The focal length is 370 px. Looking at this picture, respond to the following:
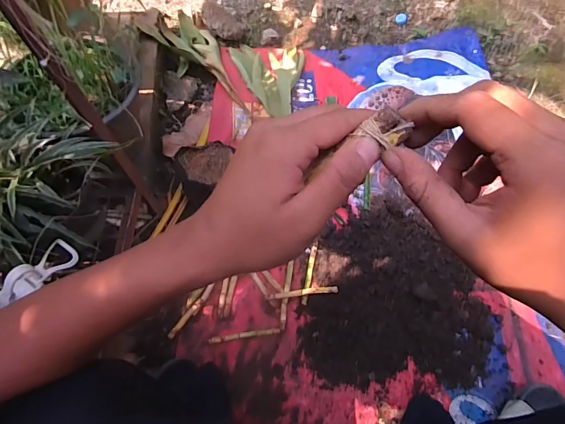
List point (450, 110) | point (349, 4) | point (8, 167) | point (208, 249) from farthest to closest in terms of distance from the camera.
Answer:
point (349, 4) → point (8, 167) → point (208, 249) → point (450, 110)

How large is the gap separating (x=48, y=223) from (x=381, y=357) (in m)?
0.594

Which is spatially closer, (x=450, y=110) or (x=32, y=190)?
(x=450, y=110)

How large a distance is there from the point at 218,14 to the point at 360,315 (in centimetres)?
93.2

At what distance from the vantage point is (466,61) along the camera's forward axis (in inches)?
37.61

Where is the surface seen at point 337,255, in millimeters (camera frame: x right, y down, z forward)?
(116, 90, 760)

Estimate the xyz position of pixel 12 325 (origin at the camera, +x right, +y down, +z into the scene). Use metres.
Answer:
(-0.175, 0.073, 0.241)

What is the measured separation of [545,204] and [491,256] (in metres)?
0.037

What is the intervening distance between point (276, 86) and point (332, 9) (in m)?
0.410

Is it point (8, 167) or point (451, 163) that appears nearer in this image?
point (451, 163)

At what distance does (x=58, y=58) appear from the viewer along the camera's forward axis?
484mm

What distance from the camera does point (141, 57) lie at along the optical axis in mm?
948

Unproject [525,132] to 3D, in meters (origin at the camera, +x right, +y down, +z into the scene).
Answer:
(0.110, -0.036, 0.164)

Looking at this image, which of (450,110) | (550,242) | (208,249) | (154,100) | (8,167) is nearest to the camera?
(550,242)

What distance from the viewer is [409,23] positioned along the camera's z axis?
1.127 meters

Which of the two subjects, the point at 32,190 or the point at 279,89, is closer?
the point at 32,190

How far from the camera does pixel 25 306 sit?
9.65 inches

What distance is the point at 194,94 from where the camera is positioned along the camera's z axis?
3.300 feet

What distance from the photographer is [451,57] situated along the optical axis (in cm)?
97.8

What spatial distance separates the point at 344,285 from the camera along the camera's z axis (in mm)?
714

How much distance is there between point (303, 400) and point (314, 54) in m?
0.917

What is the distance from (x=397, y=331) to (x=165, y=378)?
0.414 meters

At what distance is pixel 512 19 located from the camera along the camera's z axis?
106.1cm
